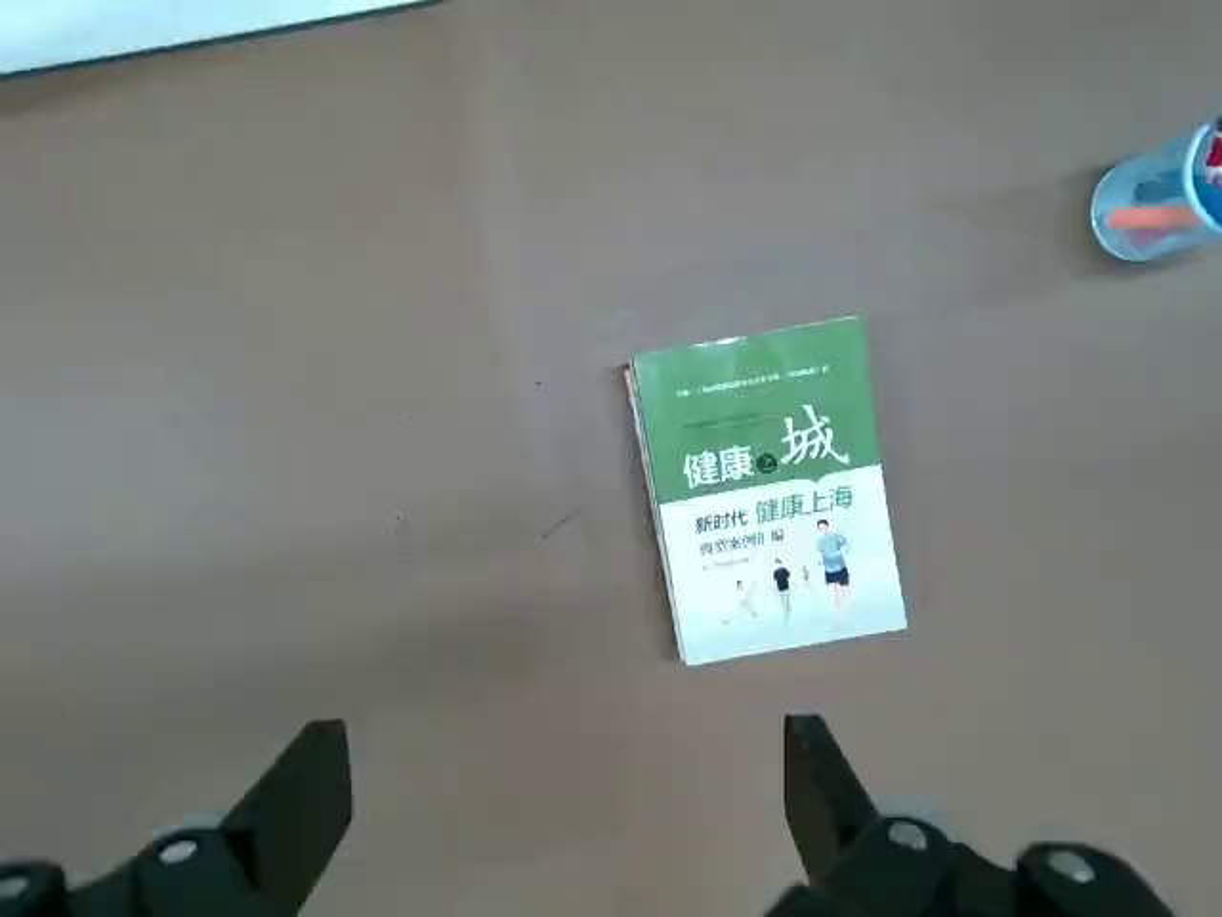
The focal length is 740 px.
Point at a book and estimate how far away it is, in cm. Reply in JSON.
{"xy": [757, 434], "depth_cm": 55.4}
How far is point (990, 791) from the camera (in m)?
0.618
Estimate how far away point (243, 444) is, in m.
0.584
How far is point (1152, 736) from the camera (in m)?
0.621
